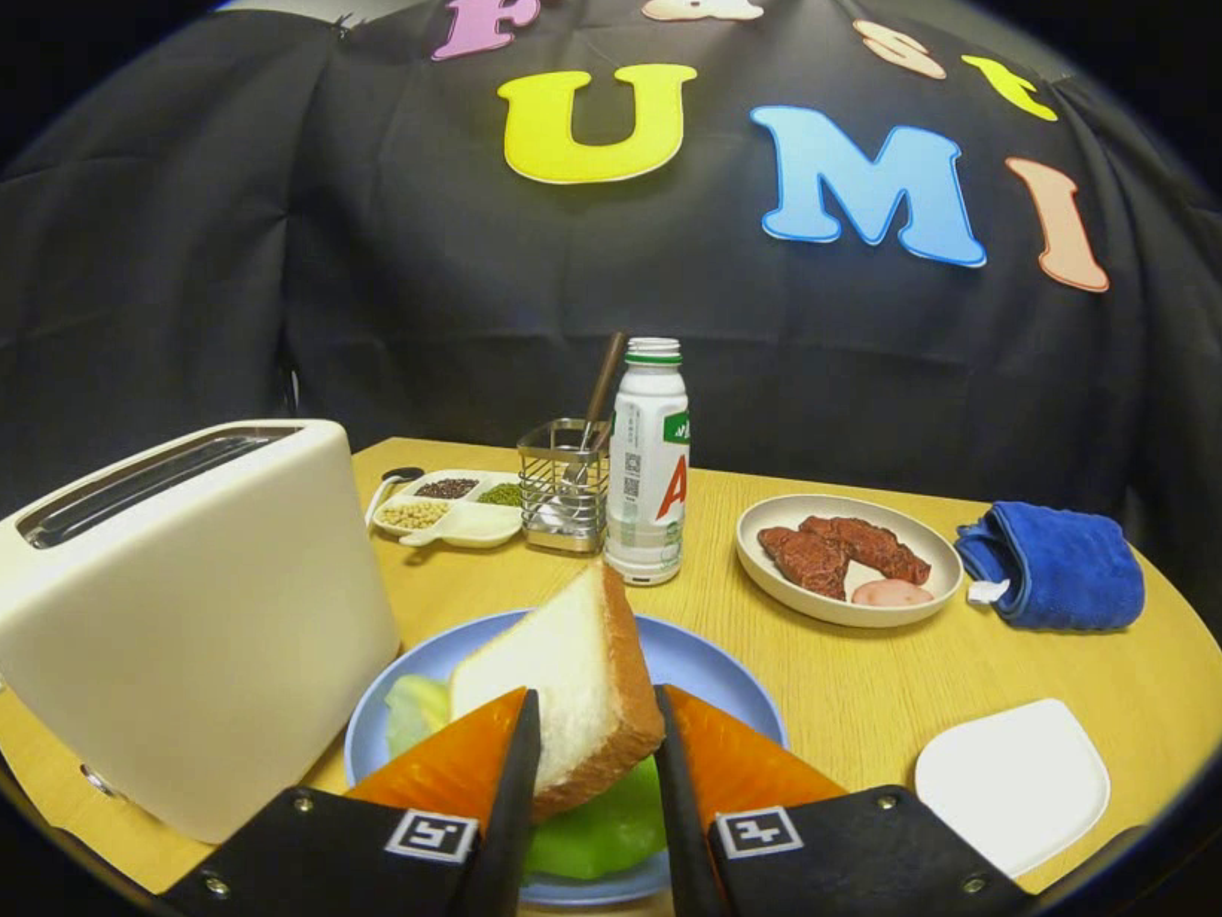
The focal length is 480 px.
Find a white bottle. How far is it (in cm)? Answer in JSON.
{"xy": [651, 435], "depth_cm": 32.0}
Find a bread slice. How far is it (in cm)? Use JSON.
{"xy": [618, 722], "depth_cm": 9.9}
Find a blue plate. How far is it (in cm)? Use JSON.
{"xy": [689, 663], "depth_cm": 23.9}
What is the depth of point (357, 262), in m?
0.64
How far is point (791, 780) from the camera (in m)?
0.08
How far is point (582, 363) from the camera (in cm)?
64.7
